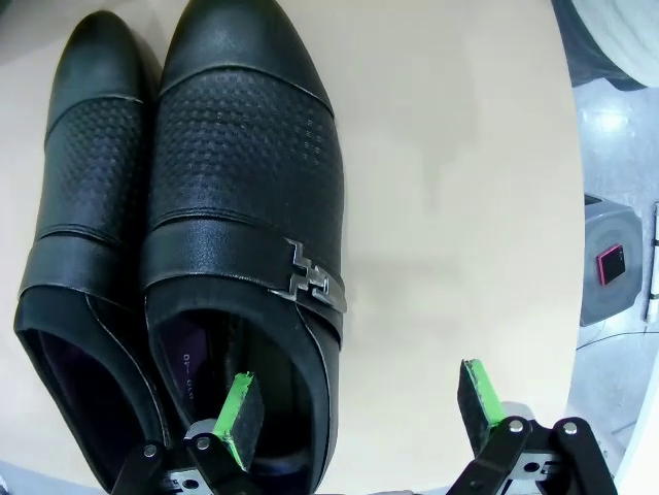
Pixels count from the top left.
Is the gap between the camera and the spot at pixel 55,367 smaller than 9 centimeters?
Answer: No.
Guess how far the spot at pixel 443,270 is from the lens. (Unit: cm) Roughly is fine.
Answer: The spot at pixel 443,270 sits about 21 centimeters away.
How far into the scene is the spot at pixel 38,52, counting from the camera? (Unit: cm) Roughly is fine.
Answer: 18 centimeters.
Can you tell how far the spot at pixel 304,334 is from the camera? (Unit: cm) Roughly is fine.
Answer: 13 centimeters from the camera.
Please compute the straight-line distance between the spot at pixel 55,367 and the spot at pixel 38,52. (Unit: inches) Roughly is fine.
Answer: roughly 9 inches
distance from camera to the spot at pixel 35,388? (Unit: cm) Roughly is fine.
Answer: About 24 centimeters.
